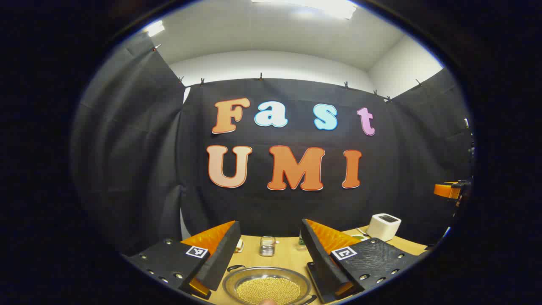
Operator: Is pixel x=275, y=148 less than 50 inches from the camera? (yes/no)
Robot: yes
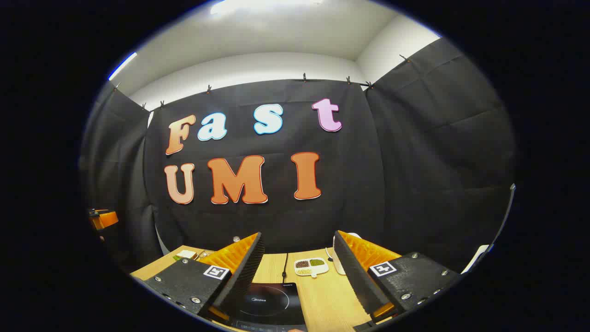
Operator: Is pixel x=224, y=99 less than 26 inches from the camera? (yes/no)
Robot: no
